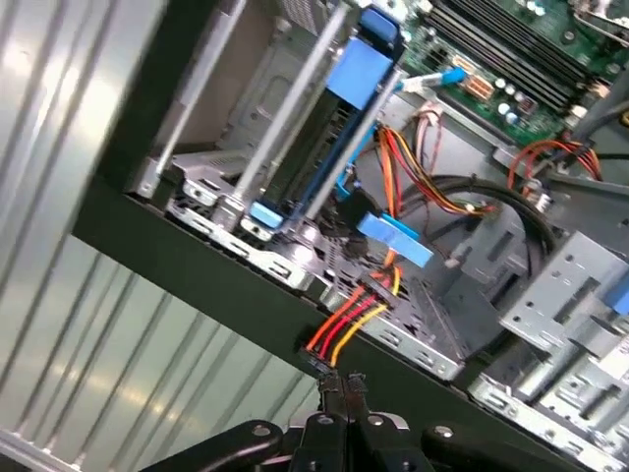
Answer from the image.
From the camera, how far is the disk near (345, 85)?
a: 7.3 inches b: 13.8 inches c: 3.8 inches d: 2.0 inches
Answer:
a
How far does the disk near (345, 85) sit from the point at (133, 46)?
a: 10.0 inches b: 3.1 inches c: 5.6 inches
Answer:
a
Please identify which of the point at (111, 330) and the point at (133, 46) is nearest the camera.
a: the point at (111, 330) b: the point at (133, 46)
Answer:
b
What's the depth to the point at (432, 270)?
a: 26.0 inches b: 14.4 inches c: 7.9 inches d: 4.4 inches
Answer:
b
